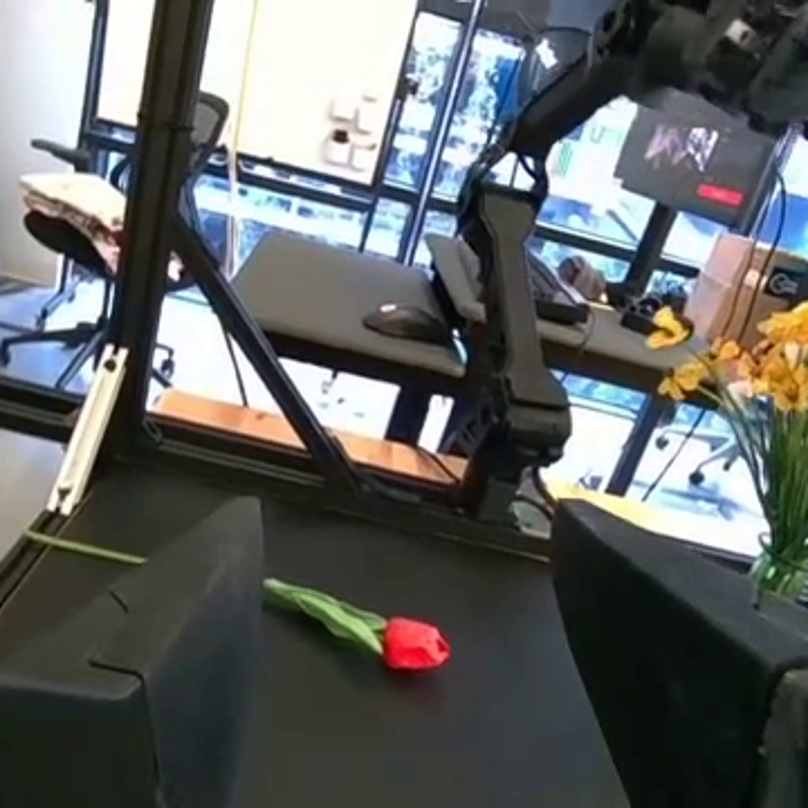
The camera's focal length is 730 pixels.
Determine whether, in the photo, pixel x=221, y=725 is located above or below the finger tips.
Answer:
Below
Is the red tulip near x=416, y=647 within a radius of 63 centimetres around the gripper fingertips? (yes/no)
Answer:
Yes
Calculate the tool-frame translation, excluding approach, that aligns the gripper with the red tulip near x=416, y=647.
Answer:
Right: 2.9 centimetres, down: 28.4 centimetres
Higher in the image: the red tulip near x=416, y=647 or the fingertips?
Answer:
The fingertips
